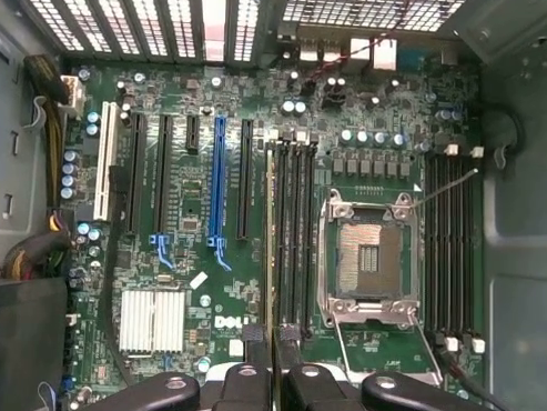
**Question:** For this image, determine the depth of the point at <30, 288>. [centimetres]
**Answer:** 23.1 cm

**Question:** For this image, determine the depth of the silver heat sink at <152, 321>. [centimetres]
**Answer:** 30.6 cm

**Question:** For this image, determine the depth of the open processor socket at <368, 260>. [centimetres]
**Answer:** 33.3 cm

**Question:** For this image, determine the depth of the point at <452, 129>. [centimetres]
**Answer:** 35.3 cm

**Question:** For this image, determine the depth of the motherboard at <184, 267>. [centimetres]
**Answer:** 31.8 cm

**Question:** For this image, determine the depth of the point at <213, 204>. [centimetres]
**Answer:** 31.7 cm

